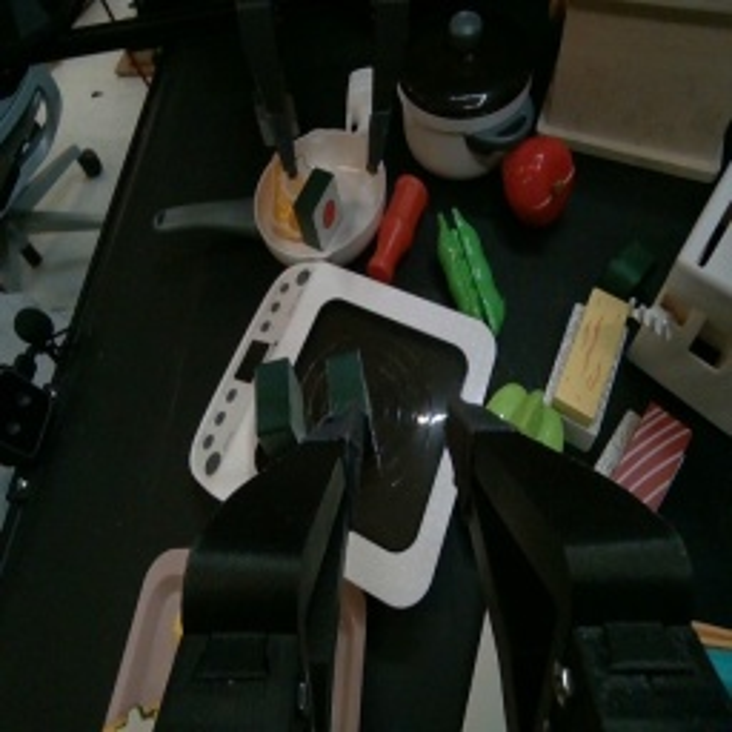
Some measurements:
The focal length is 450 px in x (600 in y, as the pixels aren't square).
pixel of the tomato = column 536, row 172
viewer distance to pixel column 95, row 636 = 34 centimetres.
